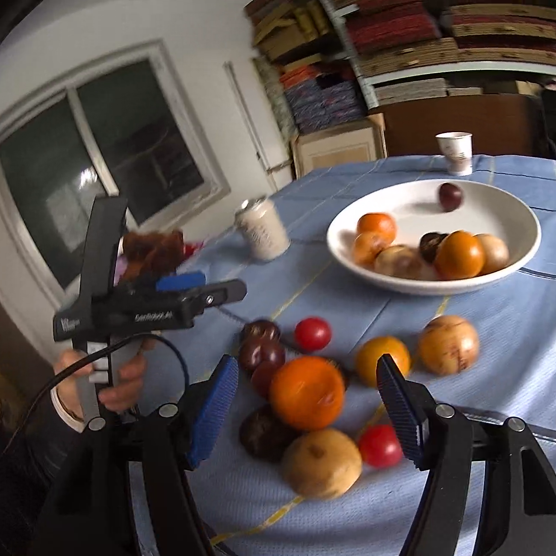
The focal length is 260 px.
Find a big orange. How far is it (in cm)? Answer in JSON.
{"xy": [307, 394], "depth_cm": 13.9}
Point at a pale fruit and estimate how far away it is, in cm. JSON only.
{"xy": [322, 464], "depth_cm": 11.7}
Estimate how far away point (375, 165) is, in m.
0.630
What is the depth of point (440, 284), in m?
0.184
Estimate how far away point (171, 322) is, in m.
0.158
